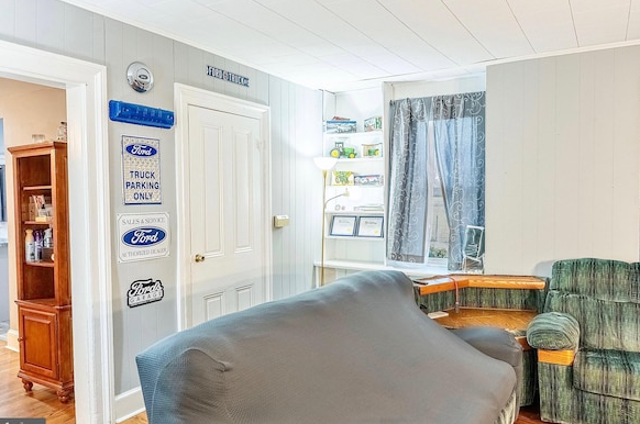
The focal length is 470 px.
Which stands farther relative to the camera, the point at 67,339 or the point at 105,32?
the point at 67,339

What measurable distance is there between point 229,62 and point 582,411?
132 inches

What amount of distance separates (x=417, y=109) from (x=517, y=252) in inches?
61.0

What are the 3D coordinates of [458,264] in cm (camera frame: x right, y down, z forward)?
(122, 46, 415)

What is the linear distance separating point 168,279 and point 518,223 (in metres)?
2.68

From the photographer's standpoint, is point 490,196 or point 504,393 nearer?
point 504,393

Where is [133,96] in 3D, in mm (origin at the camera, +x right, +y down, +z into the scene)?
(-1166, -726, 2949)

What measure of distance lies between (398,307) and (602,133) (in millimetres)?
2425

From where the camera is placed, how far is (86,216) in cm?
273

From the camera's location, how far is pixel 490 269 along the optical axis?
3863mm

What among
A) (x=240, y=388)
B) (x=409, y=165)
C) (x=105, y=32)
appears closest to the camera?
(x=240, y=388)

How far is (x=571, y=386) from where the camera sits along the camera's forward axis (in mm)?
2756

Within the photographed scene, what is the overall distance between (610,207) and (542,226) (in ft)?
1.57

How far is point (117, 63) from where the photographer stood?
2855mm

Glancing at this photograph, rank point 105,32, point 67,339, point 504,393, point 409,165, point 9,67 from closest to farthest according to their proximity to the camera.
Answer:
1. point 504,393
2. point 9,67
3. point 105,32
4. point 67,339
5. point 409,165

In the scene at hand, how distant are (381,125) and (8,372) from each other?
3862 millimetres

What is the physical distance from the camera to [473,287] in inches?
140

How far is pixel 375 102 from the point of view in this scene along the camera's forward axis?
4680 millimetres

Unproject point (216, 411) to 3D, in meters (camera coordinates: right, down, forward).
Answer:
(-0.26, 0.50, 1.19)

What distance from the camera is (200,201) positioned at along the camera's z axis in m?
3.44

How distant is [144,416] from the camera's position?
9.82 ft

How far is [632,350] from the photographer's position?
2909mm

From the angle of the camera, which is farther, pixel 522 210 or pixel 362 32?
pixel 522 210
